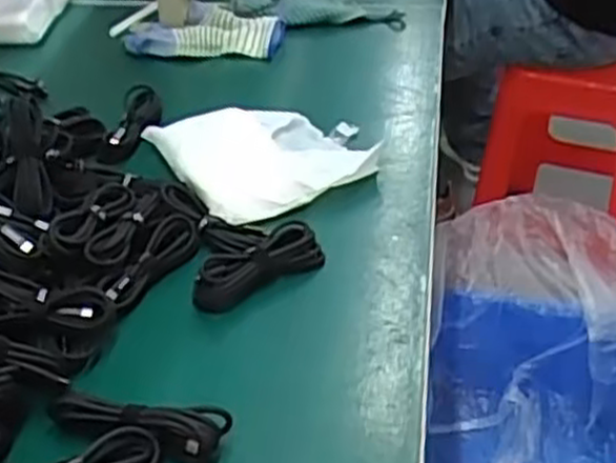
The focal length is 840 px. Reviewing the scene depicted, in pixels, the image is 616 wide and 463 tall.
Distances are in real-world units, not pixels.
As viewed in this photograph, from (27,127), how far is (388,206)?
317 millimetres

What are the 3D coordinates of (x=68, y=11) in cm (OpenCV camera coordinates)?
(-31.8, -29.2, 112.1)

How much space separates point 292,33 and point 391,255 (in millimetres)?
484

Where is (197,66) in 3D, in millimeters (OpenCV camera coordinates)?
(-132, -195, 1007)

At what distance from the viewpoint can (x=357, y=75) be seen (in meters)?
1.094

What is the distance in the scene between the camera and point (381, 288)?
64.4 centimetres

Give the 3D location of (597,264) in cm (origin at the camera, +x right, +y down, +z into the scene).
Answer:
(51.3, 6.0, 150.6)

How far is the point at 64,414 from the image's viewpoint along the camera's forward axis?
0.506 m

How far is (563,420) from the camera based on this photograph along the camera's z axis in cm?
154.3

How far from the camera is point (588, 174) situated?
2293 mm

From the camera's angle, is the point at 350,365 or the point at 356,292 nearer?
the point at 350,365

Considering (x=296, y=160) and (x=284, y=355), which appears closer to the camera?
(x=284, y=355)

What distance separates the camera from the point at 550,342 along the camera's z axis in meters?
1.517

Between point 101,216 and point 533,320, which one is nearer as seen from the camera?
point 101,216

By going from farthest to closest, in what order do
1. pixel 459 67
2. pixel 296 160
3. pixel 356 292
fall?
pixel 459 67 > pixel 296 160 > pixel 356 292

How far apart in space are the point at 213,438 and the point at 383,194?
1.138 feet

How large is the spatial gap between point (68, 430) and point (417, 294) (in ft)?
0.894

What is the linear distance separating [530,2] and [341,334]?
129.0cm

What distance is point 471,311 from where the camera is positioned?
4.926 feet

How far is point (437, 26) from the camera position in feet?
3.699

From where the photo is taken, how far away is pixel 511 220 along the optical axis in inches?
64.80

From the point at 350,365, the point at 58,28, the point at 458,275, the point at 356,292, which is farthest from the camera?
the point at 458,275

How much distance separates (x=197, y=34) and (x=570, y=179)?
1.491m
